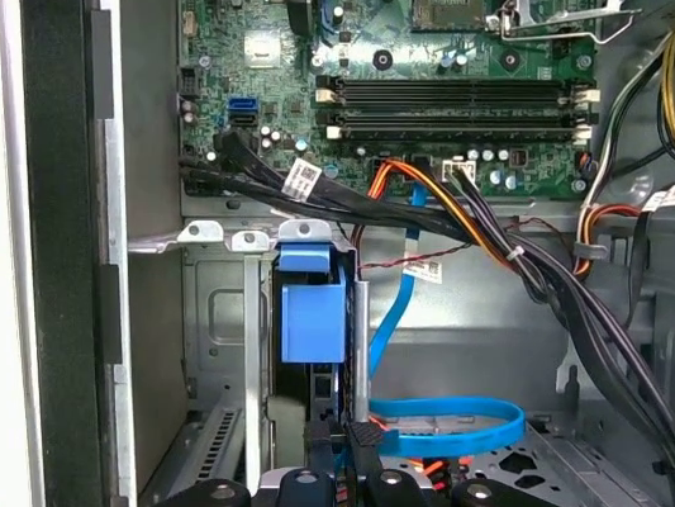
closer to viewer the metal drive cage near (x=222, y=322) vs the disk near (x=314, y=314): The disk.
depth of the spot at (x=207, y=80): 293 millimeters.
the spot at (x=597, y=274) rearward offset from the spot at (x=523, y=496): 182 millimeters.
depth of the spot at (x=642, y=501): 255 millimeters.
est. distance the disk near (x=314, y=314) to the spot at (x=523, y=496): 81 millimeters.
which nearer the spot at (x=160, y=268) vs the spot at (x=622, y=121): The spot at (x=160, y=268).
